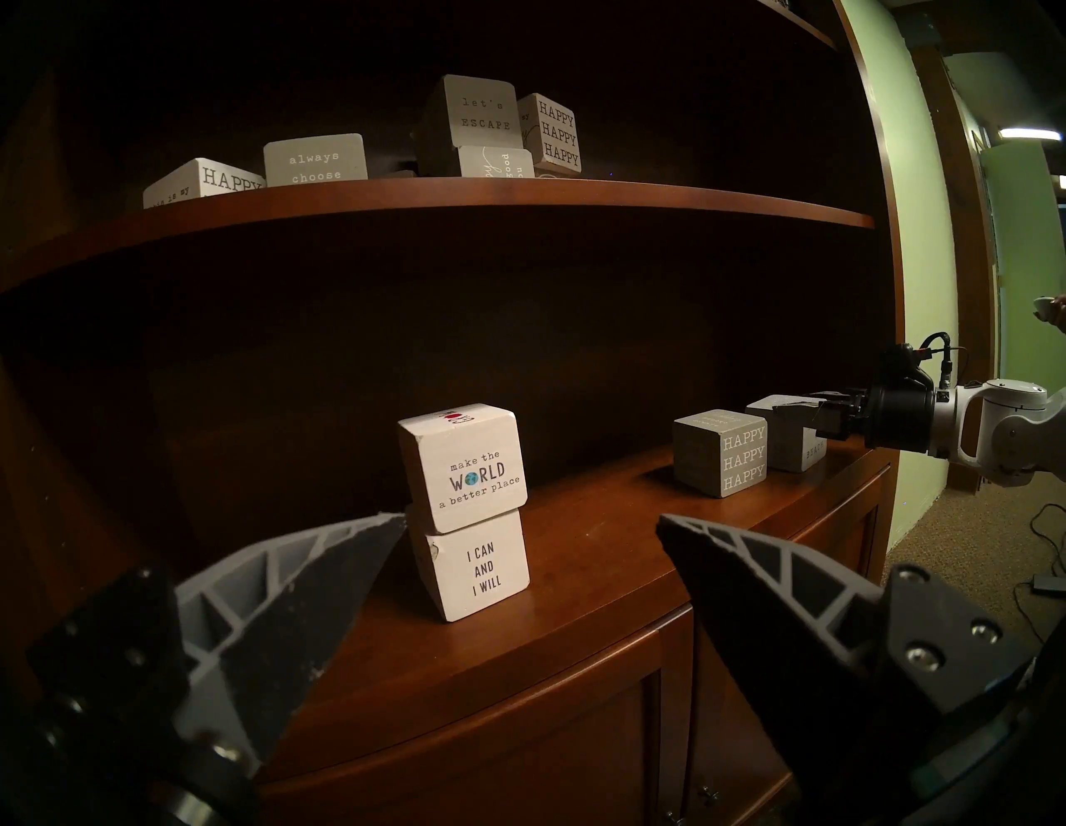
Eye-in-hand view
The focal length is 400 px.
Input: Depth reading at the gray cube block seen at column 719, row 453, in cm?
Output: 42.0 cm
